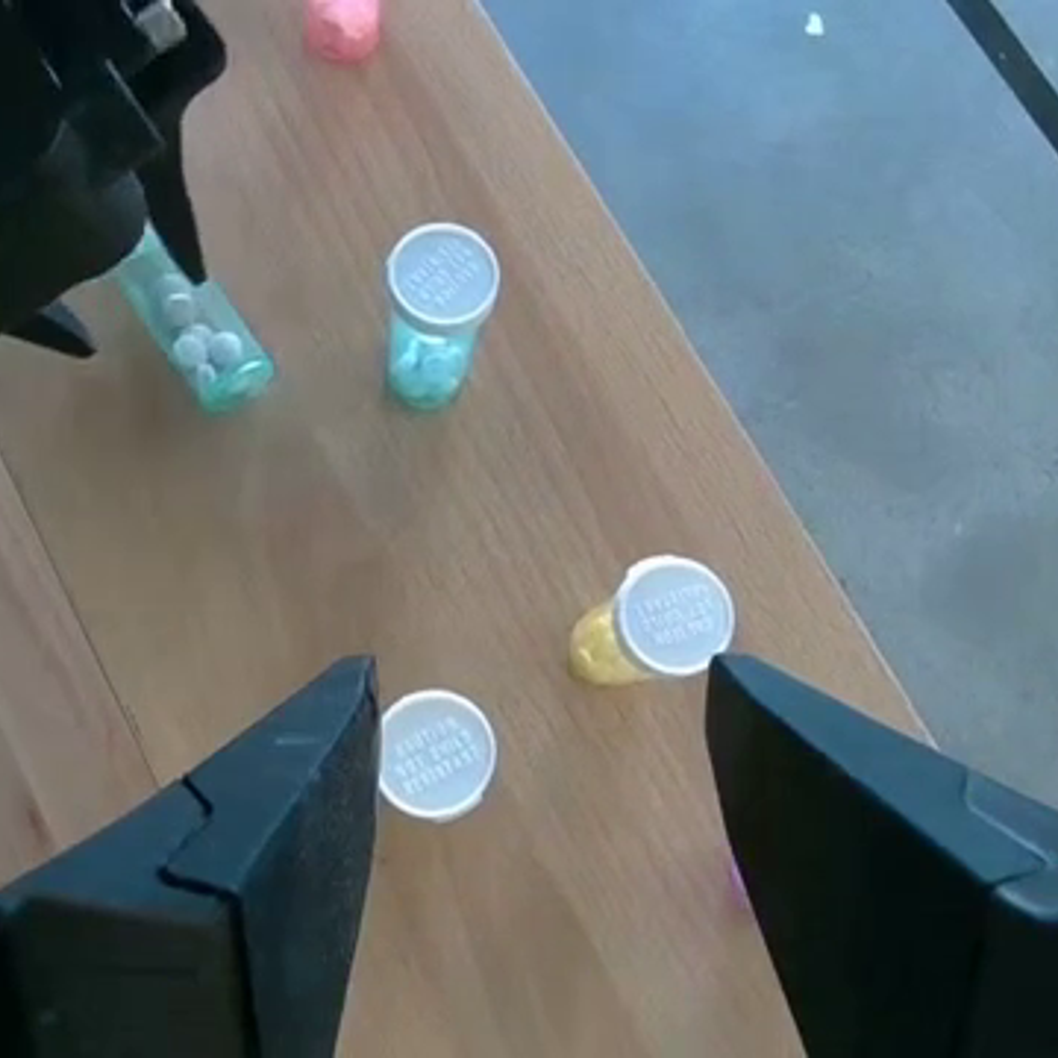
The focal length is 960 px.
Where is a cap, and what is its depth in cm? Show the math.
Position in the image: (433, 730)
Endpoints: (437, 692), (437, 821)
Apparent size = 821 - 692 = 129 px
Real size: about 2.6 cm
Distance from the camera = focal length * real size / apparent size = 960 * 2.6 / 129 = 19.3 cm
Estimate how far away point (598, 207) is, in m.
0.308
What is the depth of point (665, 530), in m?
0.286
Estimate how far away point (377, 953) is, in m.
0.248
